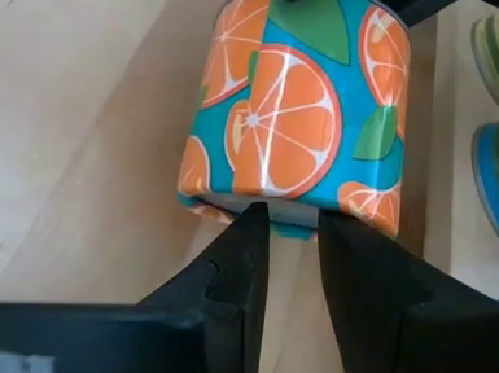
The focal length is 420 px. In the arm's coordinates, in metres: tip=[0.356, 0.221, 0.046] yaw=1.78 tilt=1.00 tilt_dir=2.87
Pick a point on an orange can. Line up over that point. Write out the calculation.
Orange can: at (300, 115)
Where the gripper would land: (291, 217)
Offset right in the image ≈ -0.014 m, after correcting for the viewing angle (in raw pixels, the point is right of the landing spot)
Offset up in the image ≈ 0.015 m
Image right, in the arm's axes = (cos(yaw), sin(yaw)) = (cos(1.78), sin(1.78)) = (-0.208, 0.978)
Image up, in the arm's axes = (-sin(yaw), cos(yaw)) = (-0.978, -0.208)
Move = offset right × image right + offset up × image up = -0.014 × (-0.208, 0.978) + 0.015 × (-0.978, -0.208) = (-0.012, -0.017) m
Goal = tip + move = (0.356, 0.221) + (-0.012, -0.017) = (0.344, 0.204) m
Distance to move = √((-0.012)² + (-0.017)²) = 0.021 m
Lined up before moving (within 0.02 m)? 0.021 ≥ 0.02, so no
